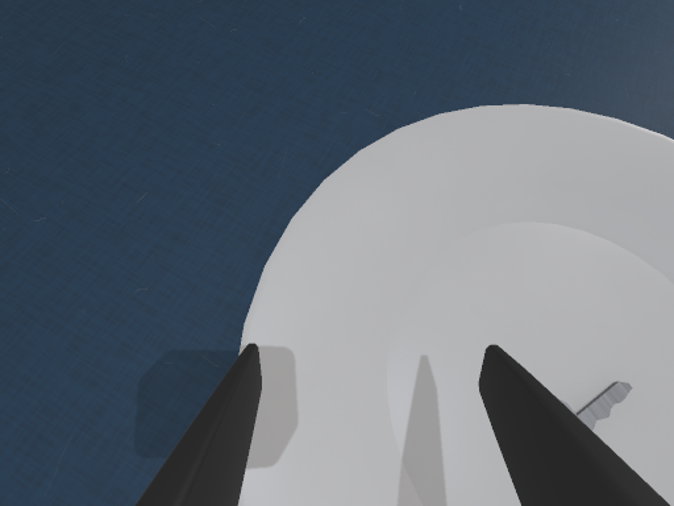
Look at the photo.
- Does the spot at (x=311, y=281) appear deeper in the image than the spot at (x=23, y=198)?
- Nope.
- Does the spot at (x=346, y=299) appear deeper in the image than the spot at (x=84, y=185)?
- Nope.
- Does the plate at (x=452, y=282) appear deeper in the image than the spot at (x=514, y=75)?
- Nope.
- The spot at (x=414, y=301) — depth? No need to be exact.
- Seen from the camera, the spot at (x=414, y=301) lies at a depth of 0.15 meters.
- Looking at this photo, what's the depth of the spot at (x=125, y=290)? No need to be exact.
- The spot at (x=125, y=290) has a depth from the camera of 0.15 meters.
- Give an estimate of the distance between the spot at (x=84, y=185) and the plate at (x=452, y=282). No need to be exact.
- A string stretched from the spot at (x=84, y=185) to the plate at (x=452, y=282) would measure 0.18 meters.
